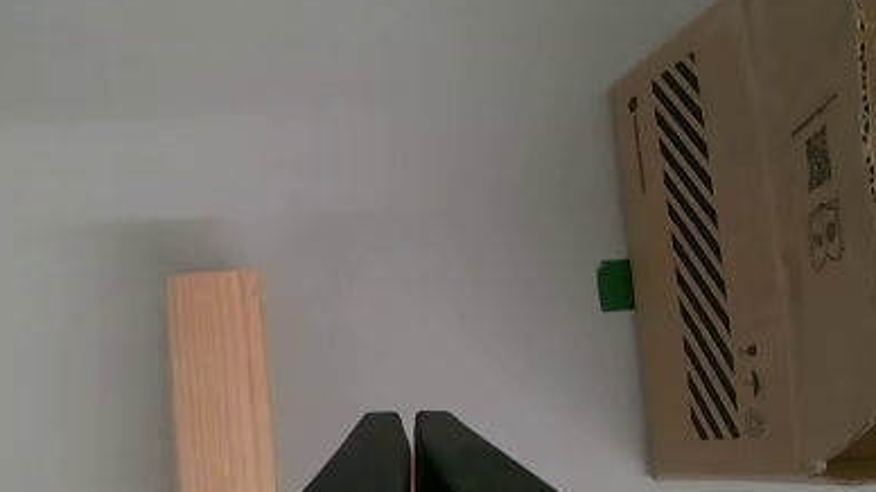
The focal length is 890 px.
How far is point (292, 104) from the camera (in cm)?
41.8
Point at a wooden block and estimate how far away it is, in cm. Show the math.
Pixel: (215, 308)
Edges: (176, 438), (271, 433)
Apparent size = sqrt((271 - 176)^2 + (438 - 433)^2) = 95 px
Real size: about 3.5 cm
Distance = focal length * real size / apparent size = 890 * 3.5 / 95 = 32.8 cm
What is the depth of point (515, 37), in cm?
44.3
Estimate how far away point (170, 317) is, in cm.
33.4
